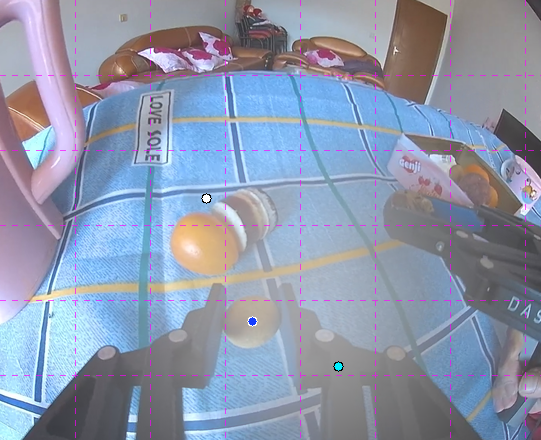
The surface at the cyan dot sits 6.0cm from the camera.
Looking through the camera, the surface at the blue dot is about 9.6cm away.
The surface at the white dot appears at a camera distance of 18.0cm.
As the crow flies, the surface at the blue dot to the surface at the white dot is 11.2cm.
